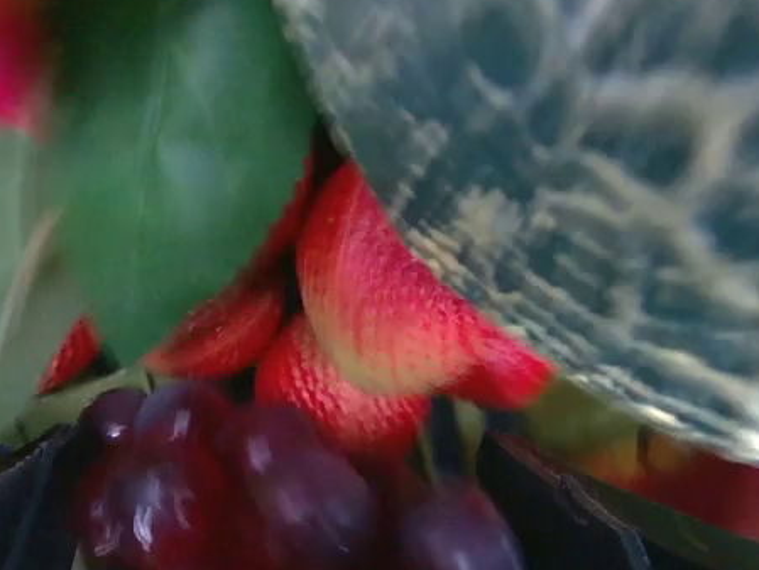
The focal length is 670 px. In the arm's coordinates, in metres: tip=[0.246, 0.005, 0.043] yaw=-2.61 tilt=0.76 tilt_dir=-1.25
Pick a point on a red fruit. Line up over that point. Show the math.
Red fruit: pixel (354, 418)
Going straight down, the gripper lands at: (282, 451)
Gap right in the image ≈ 0.006 m
Gap up in the image ≈ 0.015 m
Image right, in the arm's axes = (cos(yaw), sin(yaw)) = (cos(-2.61), sin(-2.61)) = (-0.862, -0.507)
Image up, in the arm's axes = (-sin(yaw), cos(yaw)) = (0.507, -0.862)
Move = gap right × image right + gap up × image up = 0.006 × (-0.862, -0.507) + 0.015 × (0.507, -0.862) = (0.002, -0.016) m
New position = tip + move = (0.246, 0.005) + (0.002, -0.016) = (0.248, -0.011) m
Distance to move = √(0.002² + (-0.016)²) = 0.016 m
Already lined up (within 0.02 m)? 0.016 < 0.02, so yes
